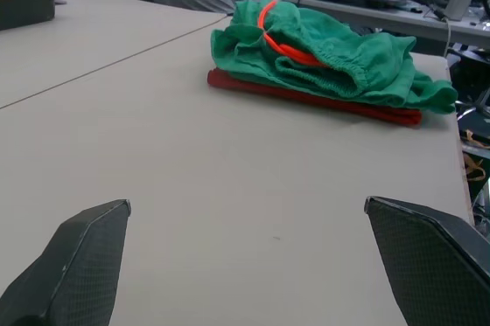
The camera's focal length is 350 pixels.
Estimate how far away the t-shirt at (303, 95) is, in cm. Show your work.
Physical size ≈ 22.9 cm
Edges: (207, 76), (420, 120)
Size in pixels = √((420 - 207)² + (120 - 76)²) = 217 px
Depth = focal length · physical size / size in pixels = 350 · 22.9 / 217 = 36.9 cm
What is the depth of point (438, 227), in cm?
7.1
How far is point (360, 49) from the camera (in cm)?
39.2
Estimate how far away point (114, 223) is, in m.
0.09
